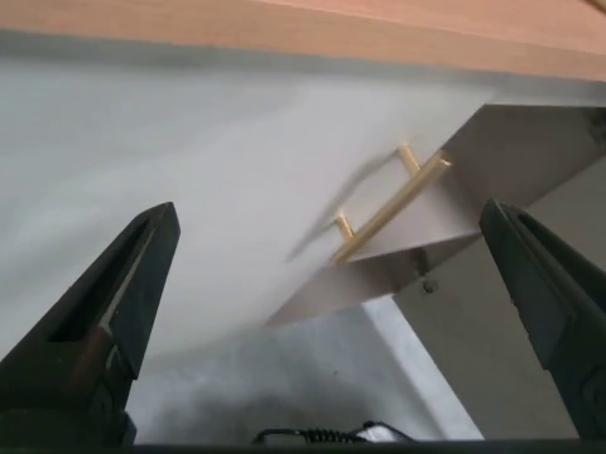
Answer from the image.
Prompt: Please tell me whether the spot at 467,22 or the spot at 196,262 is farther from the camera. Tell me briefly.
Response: The spot at 196,262 is further away.

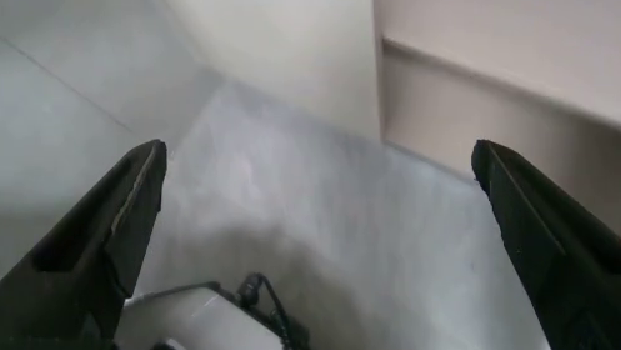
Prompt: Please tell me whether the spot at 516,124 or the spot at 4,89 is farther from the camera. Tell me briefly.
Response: The spot at 516,124 is further away.

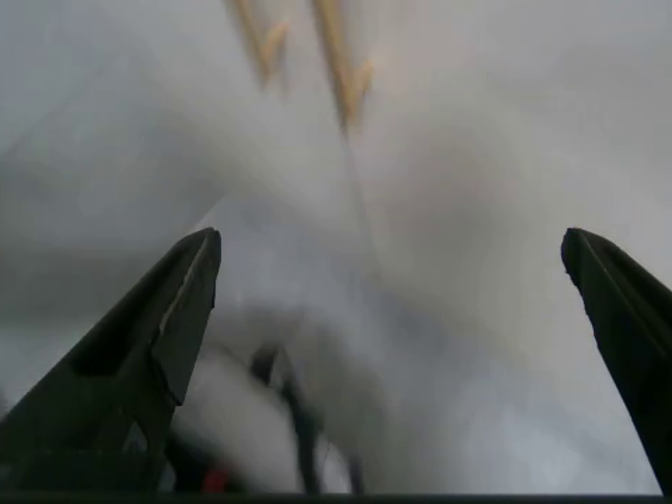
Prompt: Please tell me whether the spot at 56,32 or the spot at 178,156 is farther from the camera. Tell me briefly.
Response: The spot at 178,156 is further away.

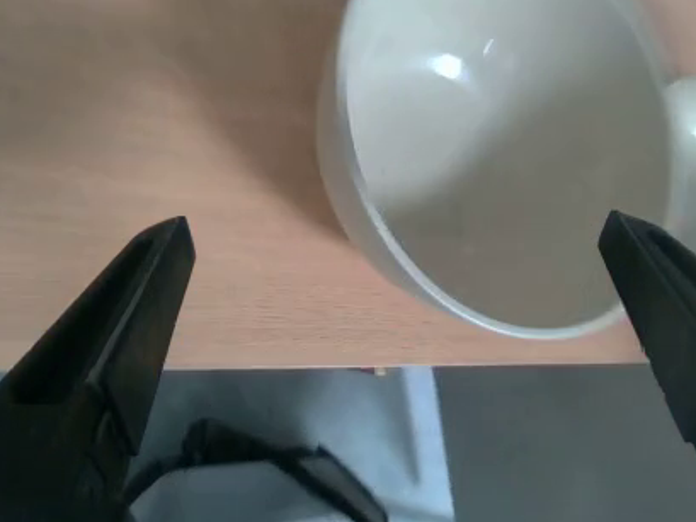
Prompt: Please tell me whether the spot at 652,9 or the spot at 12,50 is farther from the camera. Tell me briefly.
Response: The spot at 652,9 is further away.

